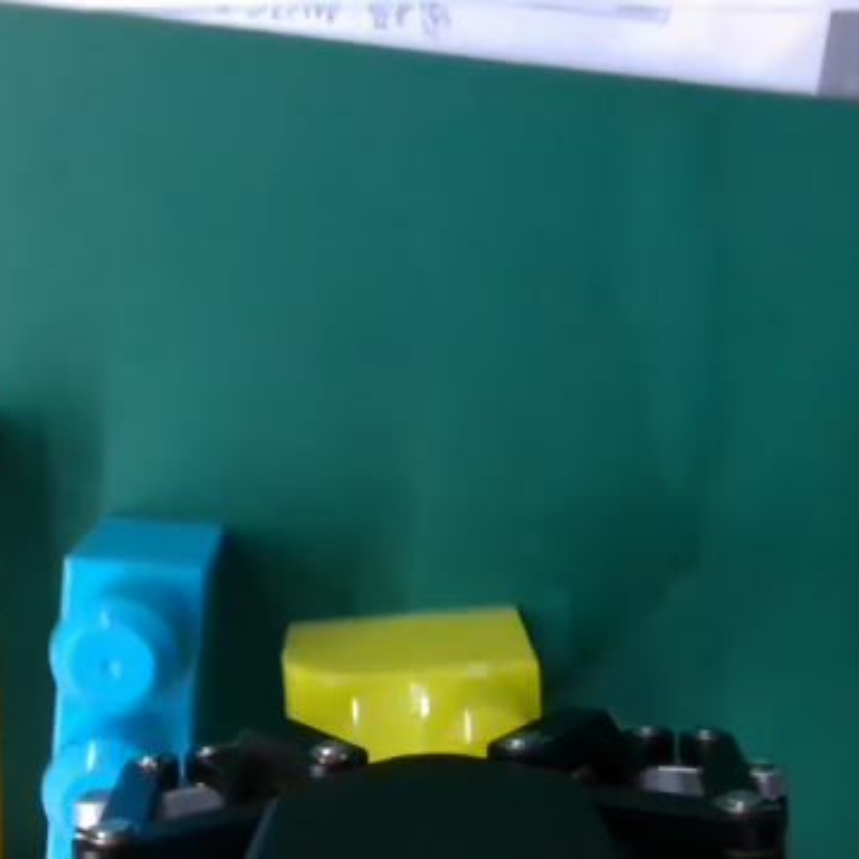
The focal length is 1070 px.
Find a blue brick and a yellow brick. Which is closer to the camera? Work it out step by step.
Blue brick: at (125, 645), depth: about 22.9 cm
Yellow brick: at (416, 683), depth: about 25.2 cm
Comparison: 22.9 < 25.2
Closer to the camera: blue brick
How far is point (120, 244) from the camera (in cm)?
26.8
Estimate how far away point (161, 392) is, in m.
0.276
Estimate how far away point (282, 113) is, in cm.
26.5
